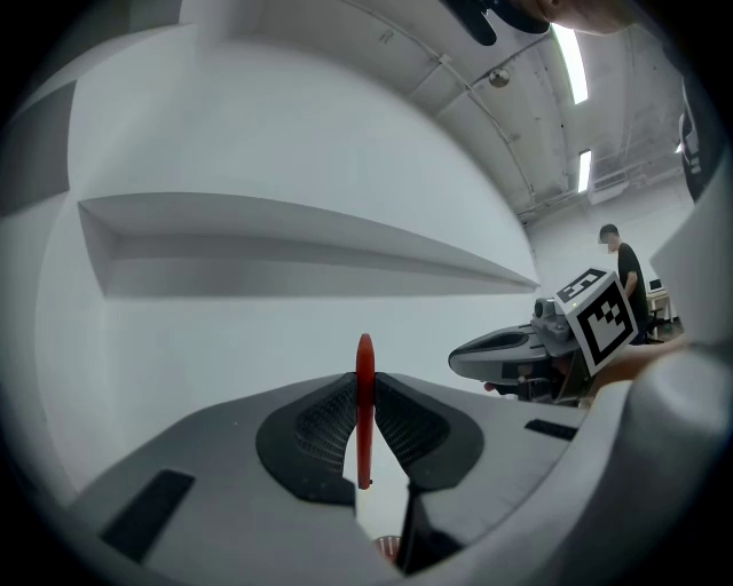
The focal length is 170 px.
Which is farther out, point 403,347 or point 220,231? point 403,347
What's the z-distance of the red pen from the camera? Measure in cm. 9.9
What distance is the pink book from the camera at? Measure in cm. Not in view.
